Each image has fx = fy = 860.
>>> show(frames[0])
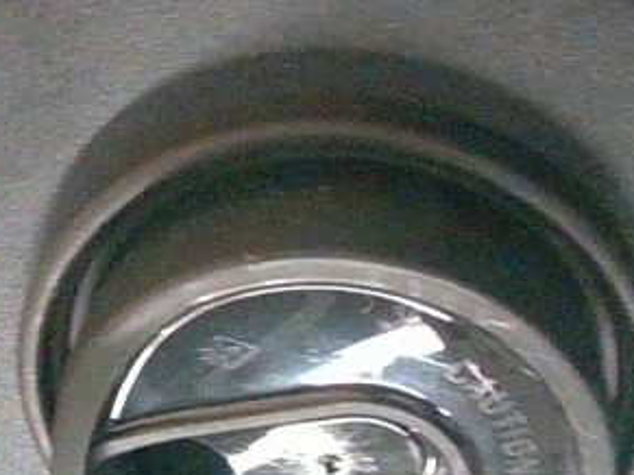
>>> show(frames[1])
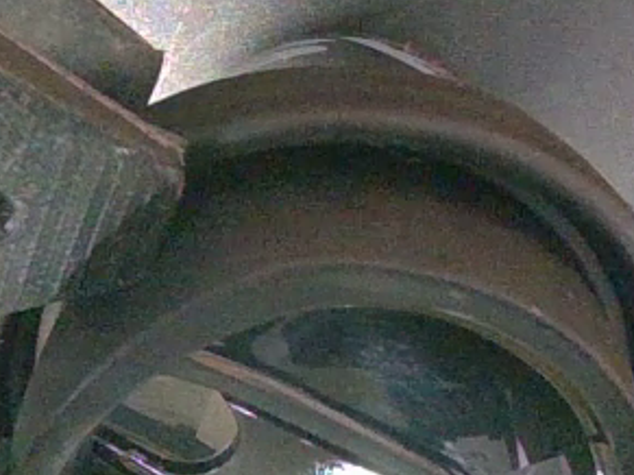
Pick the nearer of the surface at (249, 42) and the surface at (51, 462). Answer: the surface at (51, 462)
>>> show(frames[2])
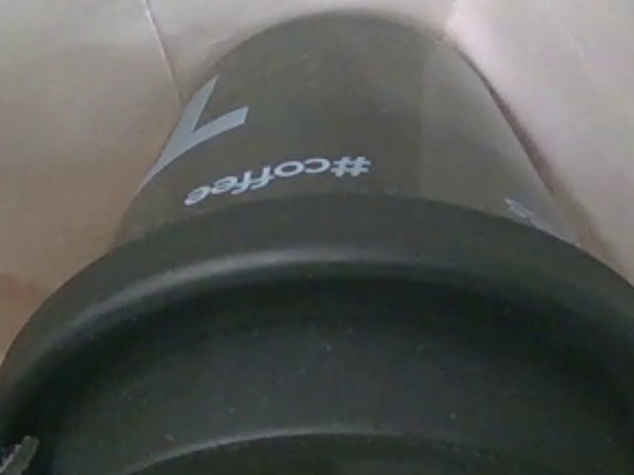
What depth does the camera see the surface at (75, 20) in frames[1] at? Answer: 92 millimeters
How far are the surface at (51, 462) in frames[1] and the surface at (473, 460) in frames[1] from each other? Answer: 44 millimeters
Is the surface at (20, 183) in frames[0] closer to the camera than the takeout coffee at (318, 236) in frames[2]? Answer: no
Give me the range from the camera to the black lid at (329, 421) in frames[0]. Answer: 105 millimeters
